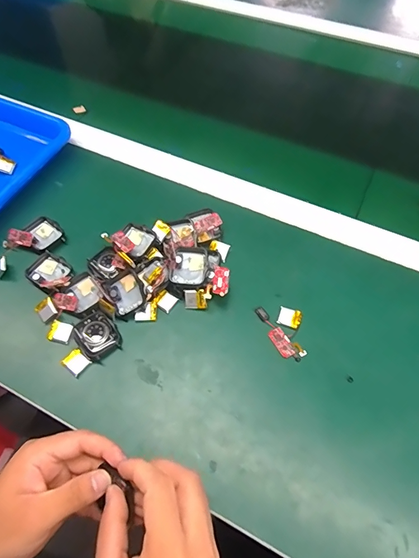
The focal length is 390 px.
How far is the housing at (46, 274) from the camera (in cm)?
41.6
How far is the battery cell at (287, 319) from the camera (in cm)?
38.3
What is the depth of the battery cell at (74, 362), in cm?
36.3
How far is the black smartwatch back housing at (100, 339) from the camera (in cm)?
37.4
